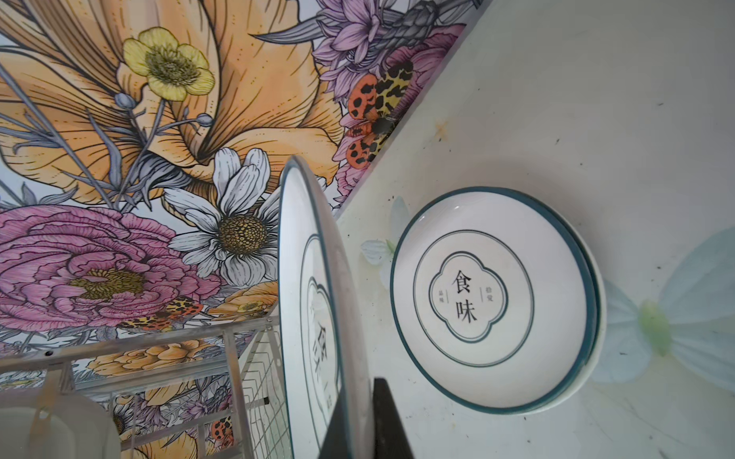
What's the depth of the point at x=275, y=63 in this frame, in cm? 27.7 centimeters
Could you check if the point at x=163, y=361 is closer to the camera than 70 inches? yes
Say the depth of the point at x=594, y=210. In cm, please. 20.2 centimeters
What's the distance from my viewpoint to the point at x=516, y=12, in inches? 10.2 inches
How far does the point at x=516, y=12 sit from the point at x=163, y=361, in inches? 40.2 inches
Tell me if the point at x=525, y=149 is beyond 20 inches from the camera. no
